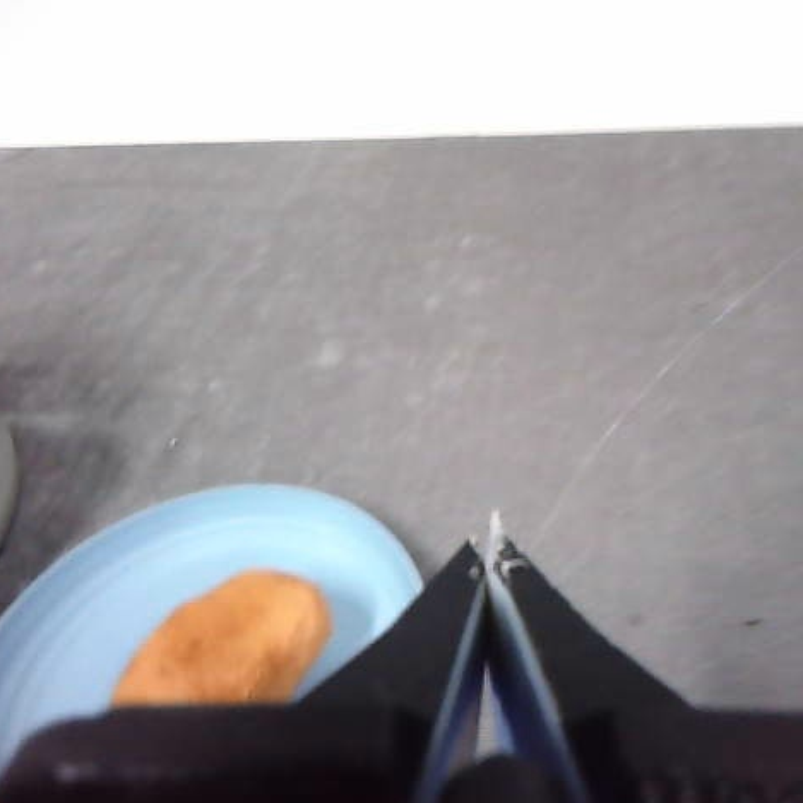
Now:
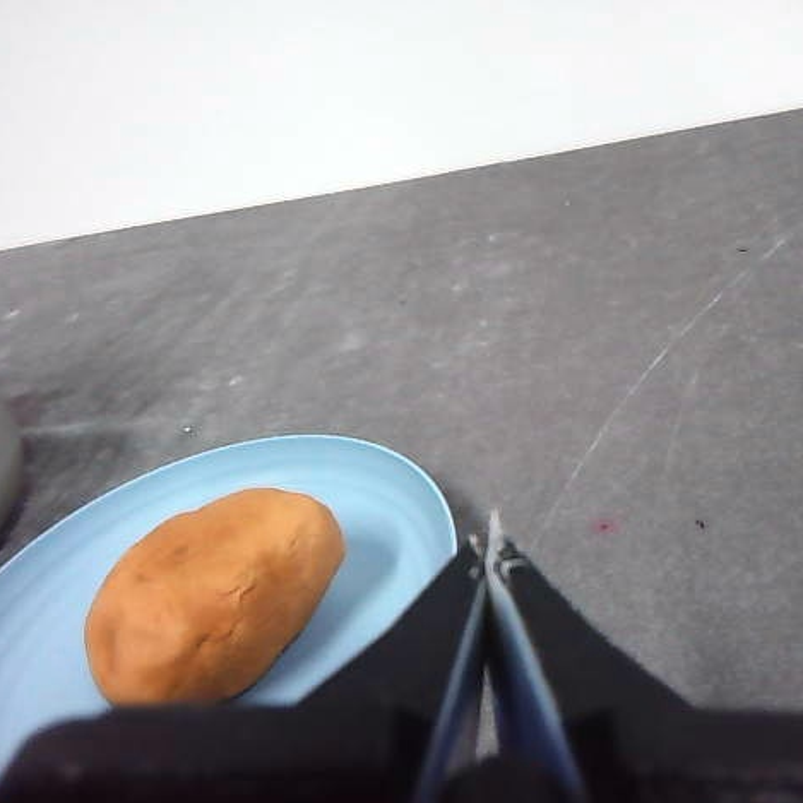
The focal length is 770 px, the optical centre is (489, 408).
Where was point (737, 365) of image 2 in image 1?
[678, 449]
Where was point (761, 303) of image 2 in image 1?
[707, 379]
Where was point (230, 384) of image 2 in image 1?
[210, 388]
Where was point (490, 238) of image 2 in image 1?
[464, 242]
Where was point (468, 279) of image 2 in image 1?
[442, 294]
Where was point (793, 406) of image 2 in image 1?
[720, 504]
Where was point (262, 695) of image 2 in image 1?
hidden
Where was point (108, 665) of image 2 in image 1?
hidden
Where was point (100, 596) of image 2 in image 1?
[128, 680]
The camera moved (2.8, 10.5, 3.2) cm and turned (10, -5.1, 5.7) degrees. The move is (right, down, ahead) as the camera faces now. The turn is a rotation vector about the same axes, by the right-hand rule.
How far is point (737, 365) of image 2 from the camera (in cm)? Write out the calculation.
In image 1: (678, 449)
Lens distortion: small
With the camera's turn undone = (678, 449) rotated by (-10, 5.1, -5.7) degrees = (768, 566)
Shift in y = 566 - 365 = 201 px
Pixels from centre = 566 - 408 = 158 px
Depth = (focal length * move down - pixels from centre * move ahead) / shift = (770 * 10.5 - 158 * 3.2) / 201 = (8085 - 505.6) / 201 = 7579.4 / 201 = 37.7 cm
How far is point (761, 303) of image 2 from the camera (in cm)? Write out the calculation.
In image 1: (707, 379)
Lens distortion: small
With the camera's turn undone = (707, 379) rotated by (-10, 5.1, -5.7) degrees = (788, 489)
Shift in y = 489 - 303 = 186 px
Pixels from centre = 489 - 408 = 81 px
Depth = (focal length * move down - pixels from centre * move ahead) / shift = (770 * 10.5 - 81 * 3.2) / 186 = (8085 - 259.2) / 186 = 7825.8 / 186 = 42.1 cm
